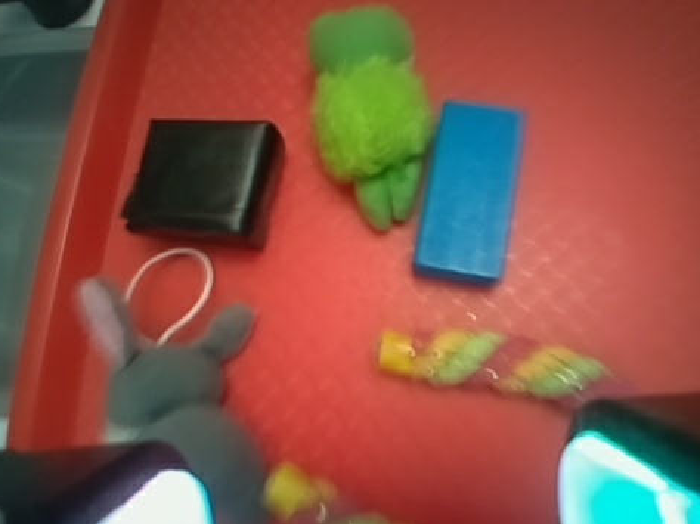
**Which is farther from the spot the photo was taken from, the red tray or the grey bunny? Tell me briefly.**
The red tray is further away.

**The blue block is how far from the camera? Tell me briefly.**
Around 16.1 cm.

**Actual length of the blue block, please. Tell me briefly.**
Roughly 6.0 cm at its longest.

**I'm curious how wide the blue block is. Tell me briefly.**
Somewhere near 2.8 cm.

